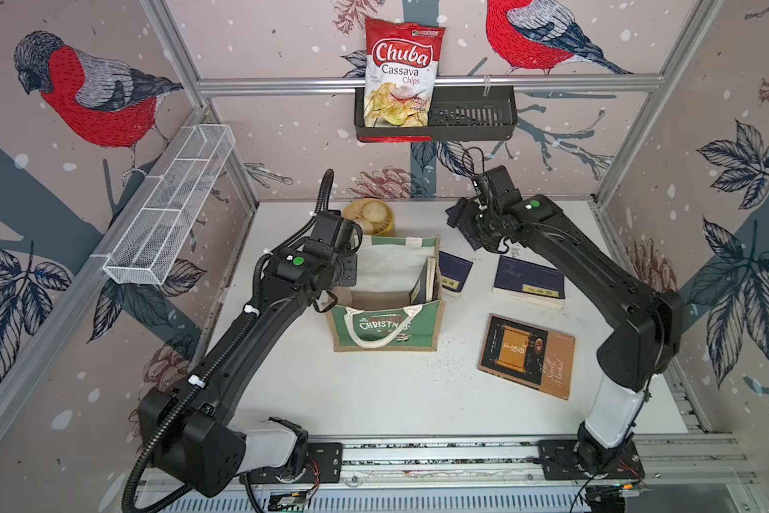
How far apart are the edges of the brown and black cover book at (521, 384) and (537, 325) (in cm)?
15.3
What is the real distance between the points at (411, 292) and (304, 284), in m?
0.50
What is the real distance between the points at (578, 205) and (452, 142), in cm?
47.8
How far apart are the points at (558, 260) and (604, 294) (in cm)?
8.1
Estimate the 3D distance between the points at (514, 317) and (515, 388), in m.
0.18
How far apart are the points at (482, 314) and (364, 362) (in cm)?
32.3
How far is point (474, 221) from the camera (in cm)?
74.6
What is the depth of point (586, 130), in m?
1.09
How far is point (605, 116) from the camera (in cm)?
104.7
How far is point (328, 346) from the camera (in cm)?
90.8
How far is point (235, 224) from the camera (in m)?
1.19
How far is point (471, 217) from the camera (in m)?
0.76
